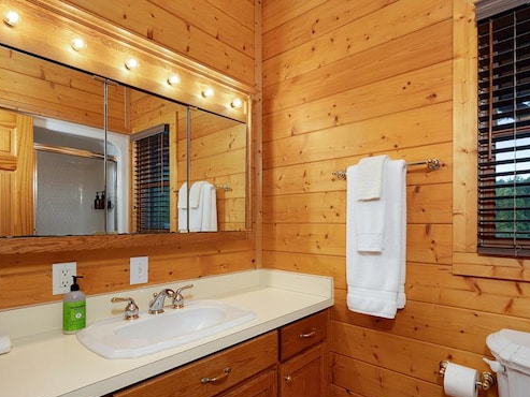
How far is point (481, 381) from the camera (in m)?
1.273
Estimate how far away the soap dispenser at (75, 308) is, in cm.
118.7
